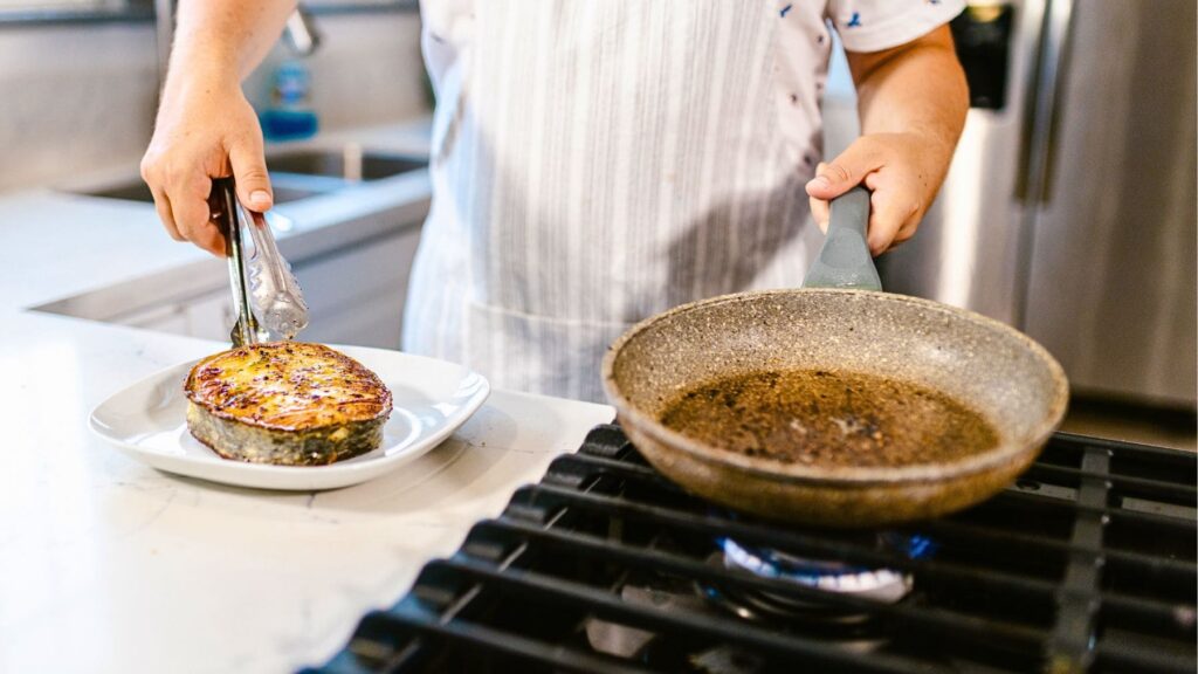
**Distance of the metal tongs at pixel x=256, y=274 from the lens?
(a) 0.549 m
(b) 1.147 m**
b

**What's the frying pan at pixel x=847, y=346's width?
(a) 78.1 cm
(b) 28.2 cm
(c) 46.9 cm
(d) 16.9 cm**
b

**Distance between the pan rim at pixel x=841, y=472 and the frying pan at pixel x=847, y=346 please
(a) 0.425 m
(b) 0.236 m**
b

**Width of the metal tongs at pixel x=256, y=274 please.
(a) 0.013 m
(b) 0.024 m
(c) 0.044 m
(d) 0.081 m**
c

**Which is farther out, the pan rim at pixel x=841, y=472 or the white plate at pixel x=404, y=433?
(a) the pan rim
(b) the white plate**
b

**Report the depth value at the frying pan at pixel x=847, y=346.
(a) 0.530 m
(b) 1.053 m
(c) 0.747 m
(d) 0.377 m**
b

